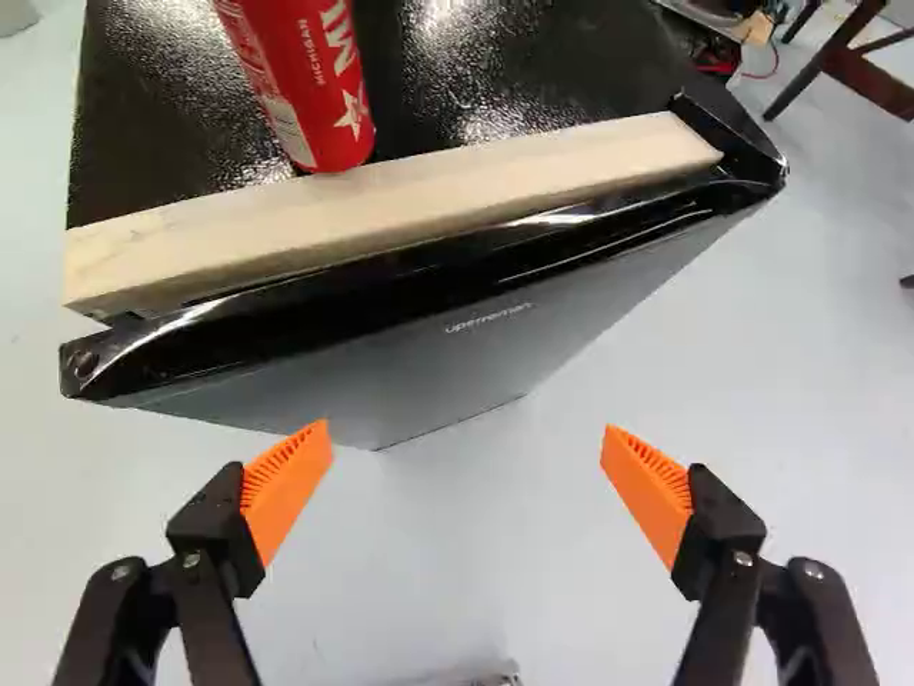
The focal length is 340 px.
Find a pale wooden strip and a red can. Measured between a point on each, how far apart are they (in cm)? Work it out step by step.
Pale wooden strip: at (387, 207), depth ≈ 21.3 cm
Red can: at (307, 86), depth ≈ 16.8 cm
Offset across the image ≈ 5.1 cm
Depth offset = 21.3 − 16.8 = 4.5 cm
Straight-line distance = √(offset across the image² + depth offset²) = √(5.1² + 4.5²) = 6.8 cm
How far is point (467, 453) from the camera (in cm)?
93.2
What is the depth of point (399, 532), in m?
0.85
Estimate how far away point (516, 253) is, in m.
0.24
